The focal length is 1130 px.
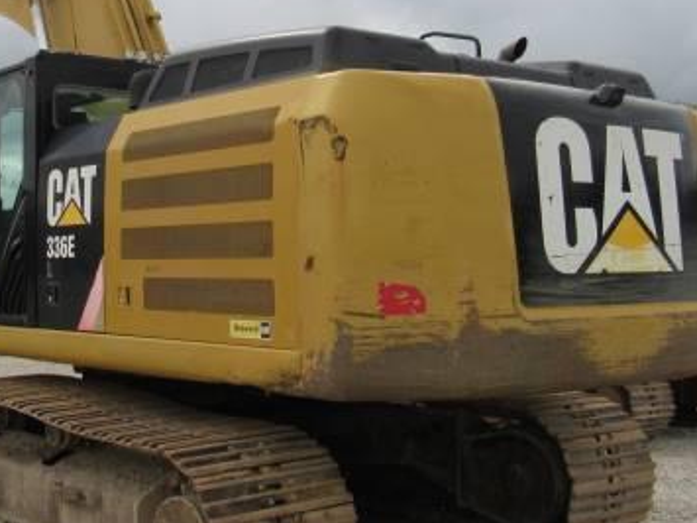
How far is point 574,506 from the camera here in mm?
5462

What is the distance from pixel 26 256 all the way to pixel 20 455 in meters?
1.01

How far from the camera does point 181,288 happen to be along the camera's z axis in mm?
4735

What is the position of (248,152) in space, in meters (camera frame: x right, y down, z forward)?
(-0.40, -0.43, 4.45)

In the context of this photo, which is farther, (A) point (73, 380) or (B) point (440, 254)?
(A) point (73, 380)

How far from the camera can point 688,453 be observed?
10.1 m

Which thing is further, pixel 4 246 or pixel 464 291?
pixel 4 246

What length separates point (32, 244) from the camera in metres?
5.74

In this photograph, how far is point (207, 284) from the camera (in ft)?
15.1

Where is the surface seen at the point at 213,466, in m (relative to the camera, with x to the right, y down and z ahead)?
(-0.53, 0.79, 4.42)

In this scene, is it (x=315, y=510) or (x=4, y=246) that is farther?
(x=4, y=246)

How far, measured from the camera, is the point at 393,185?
4.21 metres

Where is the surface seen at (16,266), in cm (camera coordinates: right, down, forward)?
(-176, 3, 587)

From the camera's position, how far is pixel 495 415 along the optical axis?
18.7 ft

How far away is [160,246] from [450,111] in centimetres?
138

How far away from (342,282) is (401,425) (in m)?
1.82

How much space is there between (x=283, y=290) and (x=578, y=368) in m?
1.27

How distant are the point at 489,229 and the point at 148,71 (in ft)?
6.84

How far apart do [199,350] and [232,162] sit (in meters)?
0.78

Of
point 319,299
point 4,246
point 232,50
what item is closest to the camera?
point 319,299

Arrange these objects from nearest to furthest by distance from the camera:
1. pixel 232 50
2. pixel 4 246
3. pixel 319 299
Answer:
pixel 319 299
pixel 232 50
pixel 4 246

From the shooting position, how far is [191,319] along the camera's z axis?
4683 millimetres

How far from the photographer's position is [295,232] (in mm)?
4216
